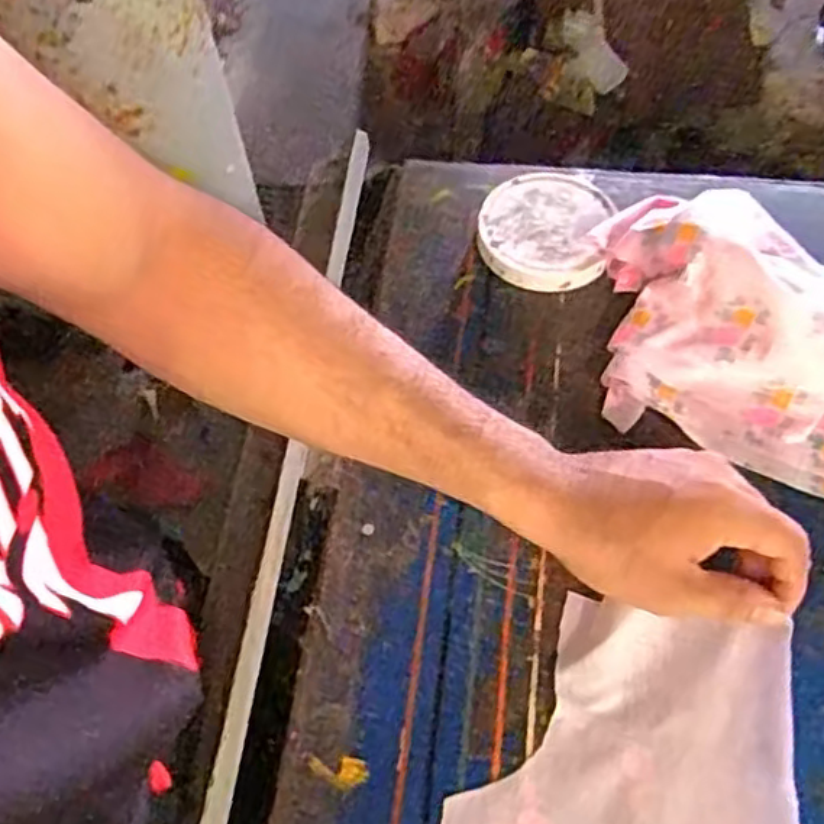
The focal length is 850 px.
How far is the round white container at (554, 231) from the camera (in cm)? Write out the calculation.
Opposite edges: (476, 215), (613, 214)
Real span: about 9.3 cm
Span in pixels = sqrt((613 - 476)^2 + (215 - 214)^2) = 137 px
Distance = focal length * real span / span in pixels = 850 * 9.3 / 137 = 57.7 cm
